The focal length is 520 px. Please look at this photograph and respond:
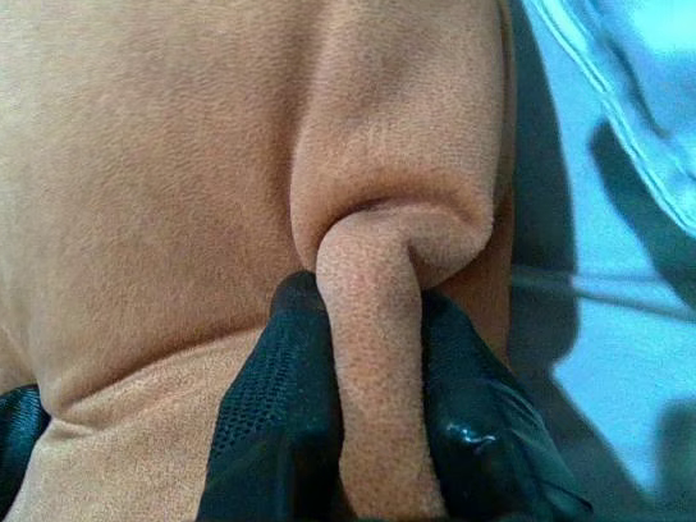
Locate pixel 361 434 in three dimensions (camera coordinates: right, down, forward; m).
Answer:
(0.002, 0.021, 0.062)

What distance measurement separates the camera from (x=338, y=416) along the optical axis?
62 mm

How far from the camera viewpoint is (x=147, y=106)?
93 millimetres

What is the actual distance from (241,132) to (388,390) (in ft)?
0.174

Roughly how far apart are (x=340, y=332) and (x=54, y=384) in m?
0.087

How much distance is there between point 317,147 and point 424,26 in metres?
0.026

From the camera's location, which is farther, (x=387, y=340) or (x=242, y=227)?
(x=242, y=227)

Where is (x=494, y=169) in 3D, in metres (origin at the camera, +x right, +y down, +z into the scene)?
(0.024, -0.015, 0.085)

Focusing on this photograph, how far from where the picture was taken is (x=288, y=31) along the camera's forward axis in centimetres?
8.6

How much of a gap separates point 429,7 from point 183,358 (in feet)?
0.261

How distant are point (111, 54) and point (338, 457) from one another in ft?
0.273

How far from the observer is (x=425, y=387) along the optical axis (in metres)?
0.065

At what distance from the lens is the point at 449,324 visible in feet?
0.242

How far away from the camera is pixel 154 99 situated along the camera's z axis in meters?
0.093

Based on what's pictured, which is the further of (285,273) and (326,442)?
(285,273)

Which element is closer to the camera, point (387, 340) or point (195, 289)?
point (387, 340)

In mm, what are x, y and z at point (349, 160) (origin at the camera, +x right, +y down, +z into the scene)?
(0, -16, 82)

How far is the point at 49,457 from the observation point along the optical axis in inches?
4.41

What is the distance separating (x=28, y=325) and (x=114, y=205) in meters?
0.047

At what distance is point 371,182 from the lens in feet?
0.264

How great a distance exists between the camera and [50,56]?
10.3 centimetres
